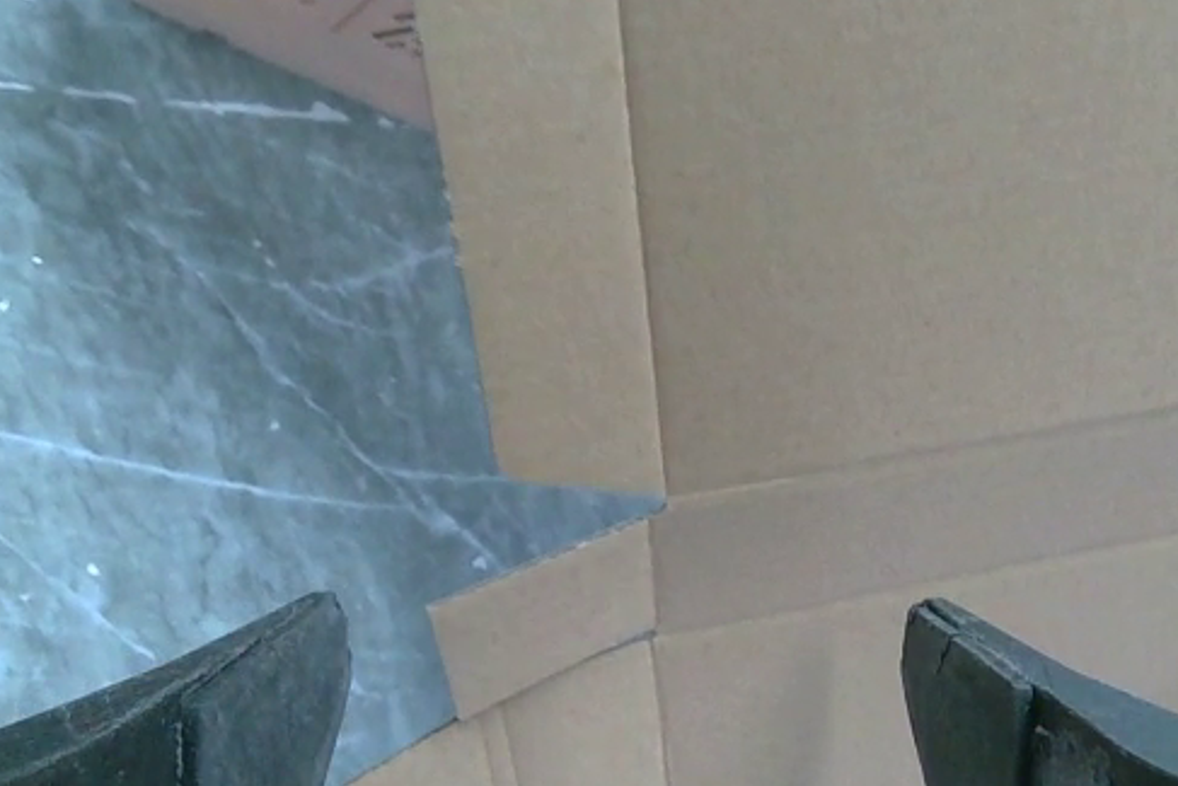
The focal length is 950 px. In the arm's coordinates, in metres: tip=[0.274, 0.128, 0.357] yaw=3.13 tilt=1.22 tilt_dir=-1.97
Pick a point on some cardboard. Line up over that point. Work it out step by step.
Cardboard: at (973, 262)
Where the gripper would land: (581, 609)
Gap right in the picture ≈ 0.028 m
Gap up in the picture ≈ 0.053 m
Picture right, in the arm's axes = (cos(yaw), sin(yaw)) = (cos(3.13), sin(3.13)) = (-1.000, 0.012)
Picture up, in the arm's axes = (-sin(yaw), cos(yaw)) = (-0.012, -1.000)
Move = gap right * picture right + gap up * picture up = 0.028 * (-1.000, 0.012) + 0.053 * (-0.012, -1.000) = (-0.029, -0.053) m
New position = tip + move = (0.274, 0.128) + (-0.029, -0.053) = (0.245, 0.075) m
Distance to move = sqrt((-0.029)^2 + (-0.053)^2) = 0.060 m
Lined up already (within 0.02 m)? 0.060 >= 0.02, so no
